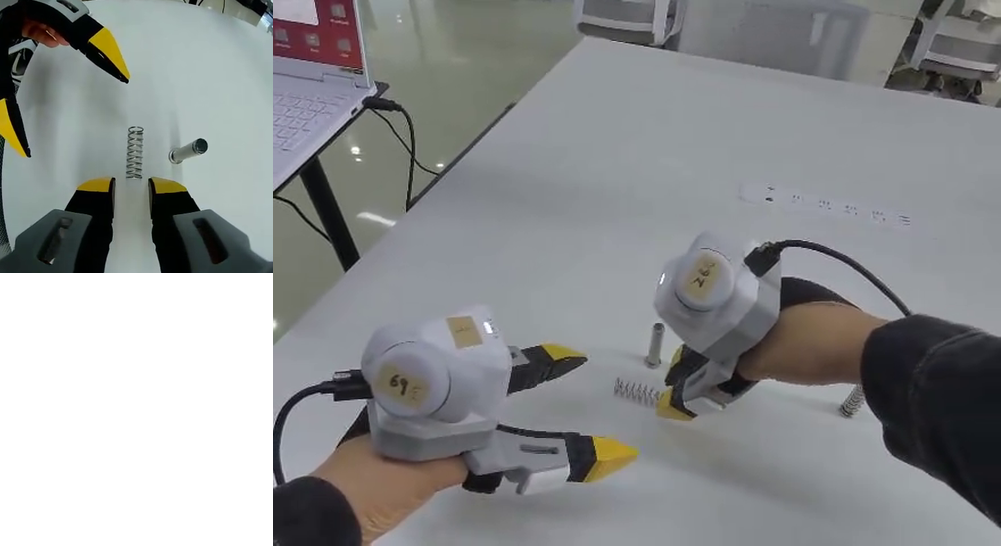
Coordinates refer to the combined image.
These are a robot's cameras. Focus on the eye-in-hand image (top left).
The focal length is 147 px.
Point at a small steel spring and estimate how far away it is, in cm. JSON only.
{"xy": [134, 152], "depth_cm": 15.0}
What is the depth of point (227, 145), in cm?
15.3
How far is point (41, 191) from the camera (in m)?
0.128
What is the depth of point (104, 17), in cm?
25.5
